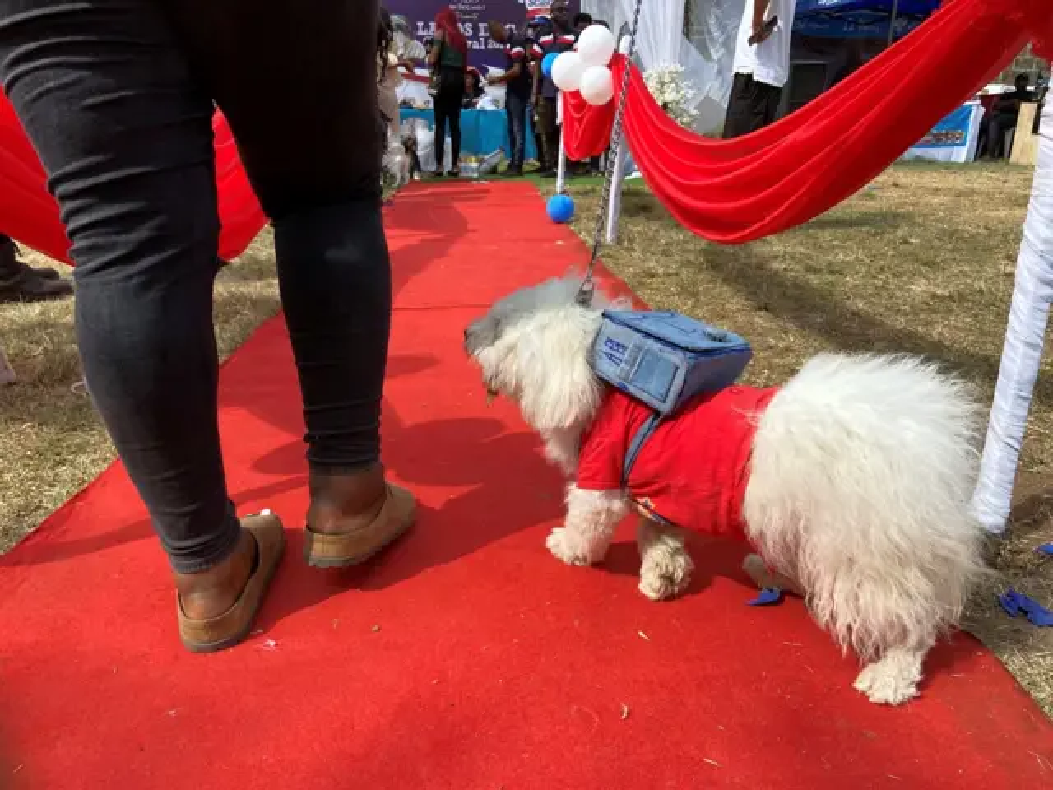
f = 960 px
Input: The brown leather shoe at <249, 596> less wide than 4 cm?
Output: No
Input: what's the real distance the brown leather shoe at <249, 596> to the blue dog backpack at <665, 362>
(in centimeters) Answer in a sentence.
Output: The distance is about 58.4 cm.
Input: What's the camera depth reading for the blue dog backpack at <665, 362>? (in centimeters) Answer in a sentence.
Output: The blue dog backpack at <665, 362> sits about 115.4 cm away.
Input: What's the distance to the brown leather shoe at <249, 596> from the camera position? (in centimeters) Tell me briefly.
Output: 117.3 cm or so.
